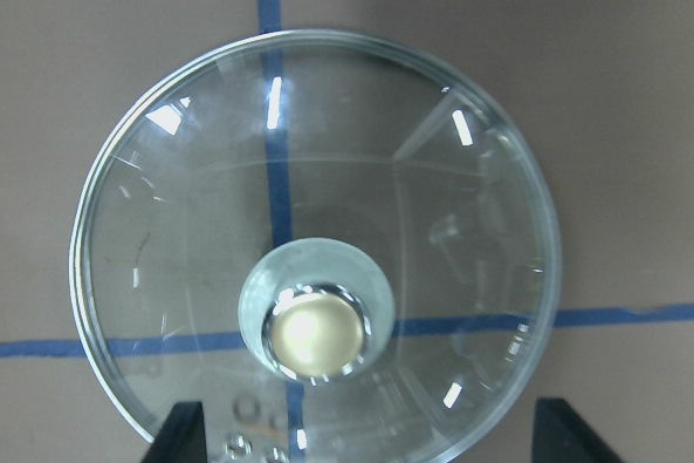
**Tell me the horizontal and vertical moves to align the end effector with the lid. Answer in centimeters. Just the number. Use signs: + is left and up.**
(1.9, 3.5)

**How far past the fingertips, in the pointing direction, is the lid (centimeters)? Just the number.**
8.3

